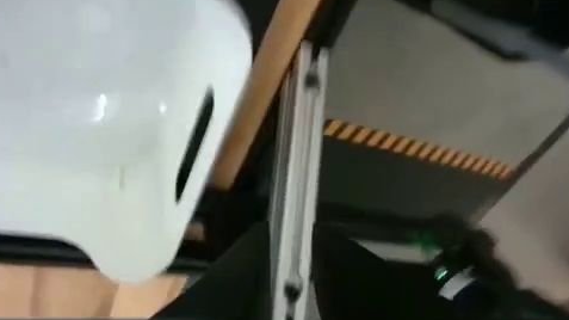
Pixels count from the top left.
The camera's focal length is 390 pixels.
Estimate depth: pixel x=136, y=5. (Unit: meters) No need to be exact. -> I'd say 0.17 m.
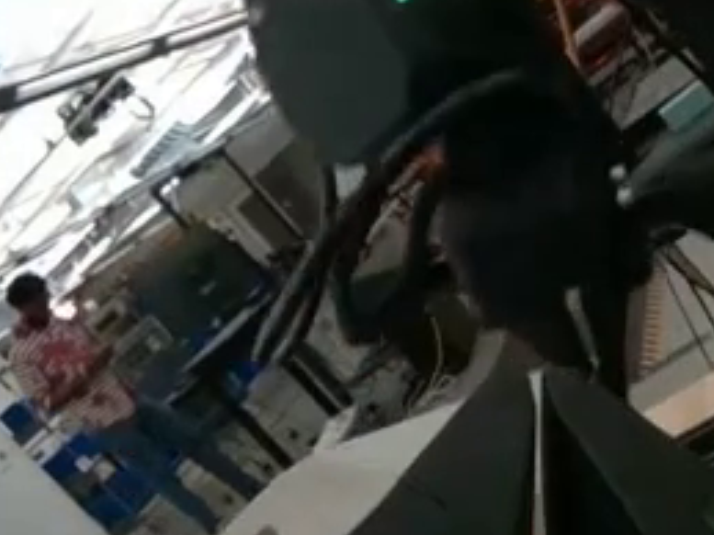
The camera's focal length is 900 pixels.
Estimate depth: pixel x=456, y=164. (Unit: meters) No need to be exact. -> I'd say 0.34 m.
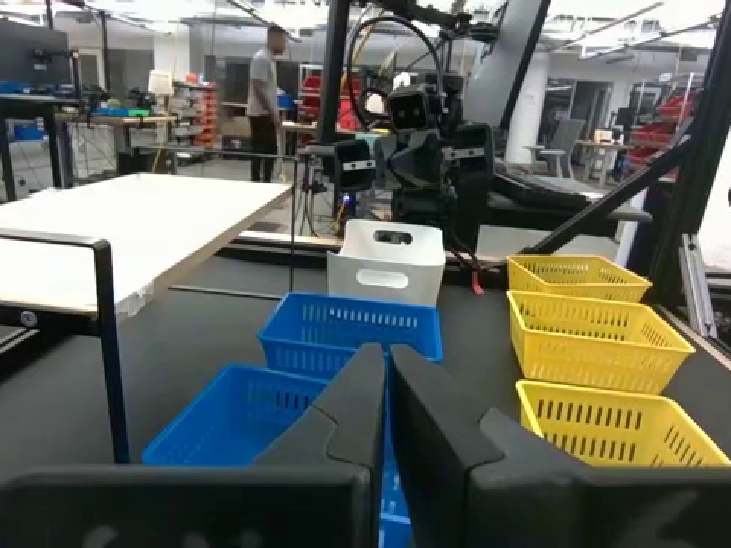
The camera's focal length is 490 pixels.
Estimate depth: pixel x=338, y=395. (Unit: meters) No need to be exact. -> I'd say 0.08 m.
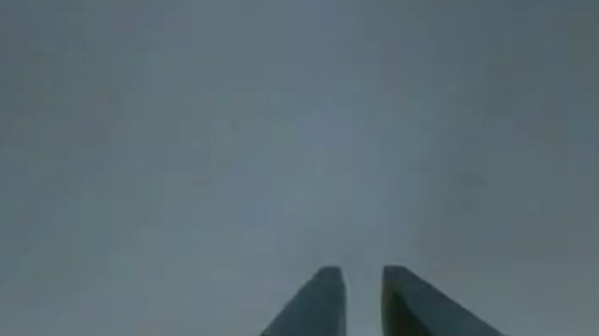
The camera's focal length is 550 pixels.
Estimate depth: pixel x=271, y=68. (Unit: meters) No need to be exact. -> I'd say 0.32 m.
